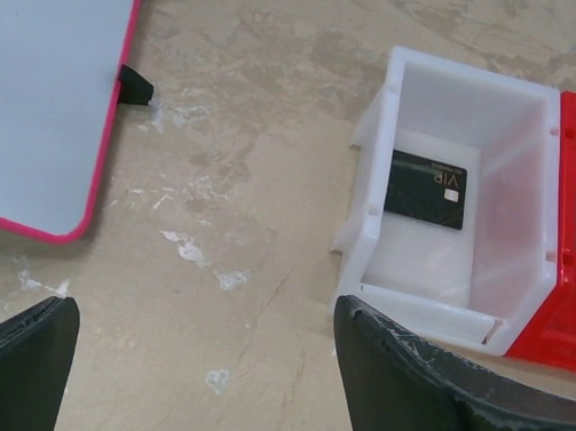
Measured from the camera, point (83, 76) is 32.6 cm away.
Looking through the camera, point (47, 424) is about 11.5 cm away.
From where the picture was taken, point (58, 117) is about 30.7 cm away.
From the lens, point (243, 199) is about 37.0 cm away.
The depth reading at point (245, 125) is 39.1 cm.
